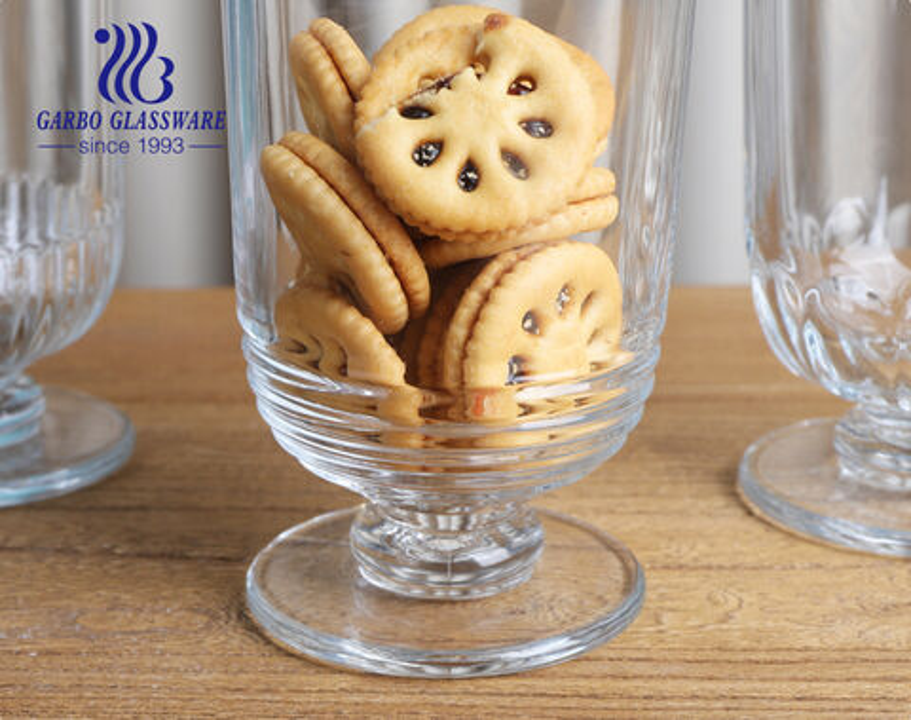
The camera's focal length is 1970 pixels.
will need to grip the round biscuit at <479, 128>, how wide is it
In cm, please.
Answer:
3.9 centimetres.
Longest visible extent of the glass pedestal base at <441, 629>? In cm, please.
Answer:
7.1 centimetres.
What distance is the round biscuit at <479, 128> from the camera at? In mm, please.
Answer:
325 millimetres.
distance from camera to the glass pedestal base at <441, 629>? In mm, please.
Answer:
350 millimetres.
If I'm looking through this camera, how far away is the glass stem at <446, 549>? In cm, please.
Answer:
37.0 centimetres.
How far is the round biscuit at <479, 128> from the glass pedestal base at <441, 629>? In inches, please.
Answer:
3.6 inches.
